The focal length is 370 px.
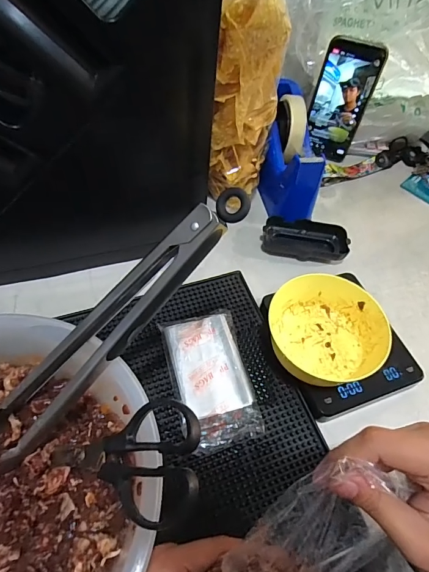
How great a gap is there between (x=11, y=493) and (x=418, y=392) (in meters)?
0.397

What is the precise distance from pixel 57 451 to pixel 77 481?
3.4 centimetres

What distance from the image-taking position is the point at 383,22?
529mm

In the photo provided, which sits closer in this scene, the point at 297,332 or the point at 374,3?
the point at 297,332

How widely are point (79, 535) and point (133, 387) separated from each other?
112mm

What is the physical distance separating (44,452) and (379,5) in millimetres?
676

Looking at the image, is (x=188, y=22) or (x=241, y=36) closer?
(x=188, y=22)

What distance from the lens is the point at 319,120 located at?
56.6cm

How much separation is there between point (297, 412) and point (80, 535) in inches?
8.56

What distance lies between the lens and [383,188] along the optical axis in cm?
58.0

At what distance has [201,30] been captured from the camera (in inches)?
10.73

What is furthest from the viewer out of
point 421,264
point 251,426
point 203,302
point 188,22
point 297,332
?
point 421,264

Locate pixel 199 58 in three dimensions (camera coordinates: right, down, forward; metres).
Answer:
(-0.012, -0.179, 0.289)

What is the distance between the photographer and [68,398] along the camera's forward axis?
10.24 inches

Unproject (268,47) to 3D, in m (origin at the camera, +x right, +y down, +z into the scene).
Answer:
(0.055, -0.240, 0.370)

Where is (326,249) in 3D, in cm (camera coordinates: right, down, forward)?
(15.1, -5.0, 49.5)

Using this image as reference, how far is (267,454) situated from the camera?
0.346m

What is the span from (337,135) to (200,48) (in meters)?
0.358

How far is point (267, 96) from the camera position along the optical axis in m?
0.424

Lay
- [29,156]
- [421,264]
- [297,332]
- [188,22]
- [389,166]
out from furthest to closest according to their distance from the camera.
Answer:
1. [389,166]
2. [421,264]
3. [297,332]
4. [29,156]
5. [188,22]

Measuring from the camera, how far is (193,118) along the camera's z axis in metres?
0.325

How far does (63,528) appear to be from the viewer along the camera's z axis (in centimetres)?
26.9
